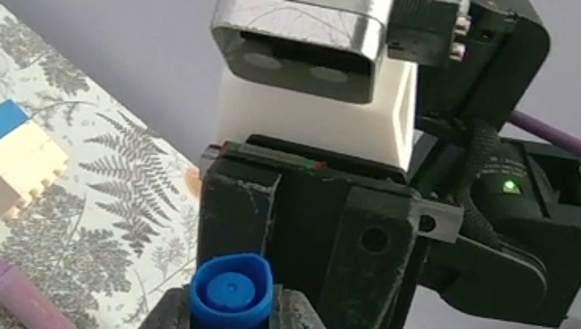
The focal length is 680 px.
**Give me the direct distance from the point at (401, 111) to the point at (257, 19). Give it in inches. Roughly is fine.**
2in.

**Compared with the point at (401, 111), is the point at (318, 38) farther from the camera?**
No.

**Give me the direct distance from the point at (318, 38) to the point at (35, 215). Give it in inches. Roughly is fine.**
14in.

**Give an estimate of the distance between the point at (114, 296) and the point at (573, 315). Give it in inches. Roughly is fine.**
12in.

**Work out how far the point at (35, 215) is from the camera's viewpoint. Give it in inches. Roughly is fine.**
18in.

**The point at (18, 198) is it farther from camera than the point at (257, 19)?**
Yes.

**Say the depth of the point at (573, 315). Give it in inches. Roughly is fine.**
12in.

